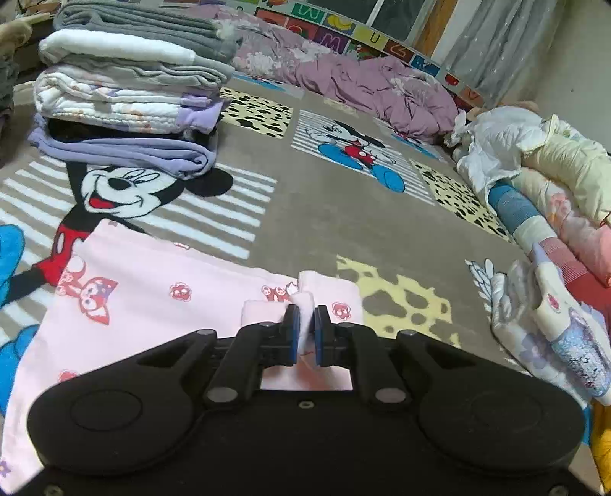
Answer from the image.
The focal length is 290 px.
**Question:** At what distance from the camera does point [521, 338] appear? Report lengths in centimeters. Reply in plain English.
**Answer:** Measured from the camera, point [521, 338] is 23.9 centimeters away.

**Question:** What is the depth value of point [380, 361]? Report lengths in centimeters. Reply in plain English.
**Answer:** Relative to the camera, point [380, 361] sits at a depth of 7.6 centimeters.

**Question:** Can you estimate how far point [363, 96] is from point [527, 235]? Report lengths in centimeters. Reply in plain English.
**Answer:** Point [363, 96] lies at a distance from point [527, 235] of about 85.5 centimeters.

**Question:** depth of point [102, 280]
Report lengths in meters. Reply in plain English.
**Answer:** The estimated depth of point [102, 280] from the camera is 0.154 meters.

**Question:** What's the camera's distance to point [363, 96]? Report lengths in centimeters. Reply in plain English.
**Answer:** Point [363, 96] appears at a camera distance of 106.6 centimeters.

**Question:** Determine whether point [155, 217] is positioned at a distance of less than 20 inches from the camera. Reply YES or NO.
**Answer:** YES

